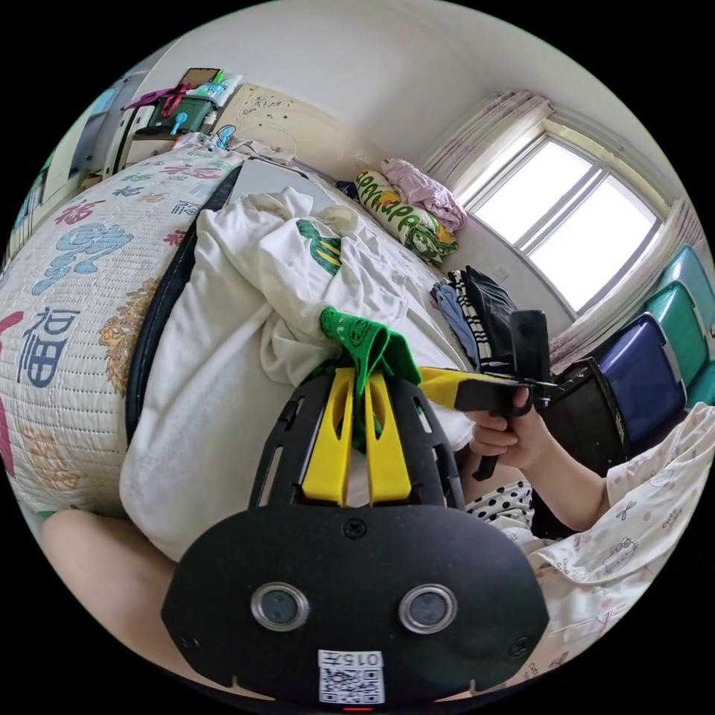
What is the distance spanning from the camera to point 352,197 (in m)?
2.145

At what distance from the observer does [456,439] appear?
0.414 metres

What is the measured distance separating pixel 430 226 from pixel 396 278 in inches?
62.50

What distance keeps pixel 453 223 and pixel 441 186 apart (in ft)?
1.446

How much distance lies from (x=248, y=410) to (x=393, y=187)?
2.691 meters

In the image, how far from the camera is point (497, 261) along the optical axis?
177.7cm

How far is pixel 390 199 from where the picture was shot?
5.893 ft

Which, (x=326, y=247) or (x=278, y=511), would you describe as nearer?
(x=278, y=511)

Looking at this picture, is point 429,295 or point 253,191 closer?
point 253,191

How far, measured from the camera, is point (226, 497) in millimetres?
151

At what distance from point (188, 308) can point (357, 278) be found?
1.358ft

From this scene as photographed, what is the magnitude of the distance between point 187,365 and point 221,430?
3.46 inches

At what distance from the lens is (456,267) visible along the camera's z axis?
6.957ft

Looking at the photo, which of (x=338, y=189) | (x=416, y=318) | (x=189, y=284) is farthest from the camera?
(x=338, y=189)

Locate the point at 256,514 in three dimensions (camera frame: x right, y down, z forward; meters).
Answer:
(-0.031, 0.044, 0.048)

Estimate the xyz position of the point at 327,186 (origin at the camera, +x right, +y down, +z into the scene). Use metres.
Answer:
(-0.353, -1.924, 1.755)

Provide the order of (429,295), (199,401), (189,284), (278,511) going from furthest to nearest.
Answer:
(429,295) > (189,284) > (199,401) > (278,511)

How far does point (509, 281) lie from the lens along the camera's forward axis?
1.704 m

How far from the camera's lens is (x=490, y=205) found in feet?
6.633

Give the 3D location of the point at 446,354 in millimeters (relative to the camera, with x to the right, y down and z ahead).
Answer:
(278, -33, 640)

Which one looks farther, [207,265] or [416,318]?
[416,318]

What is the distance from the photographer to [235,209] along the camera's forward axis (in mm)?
393

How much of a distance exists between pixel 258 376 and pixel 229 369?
0.036 metres
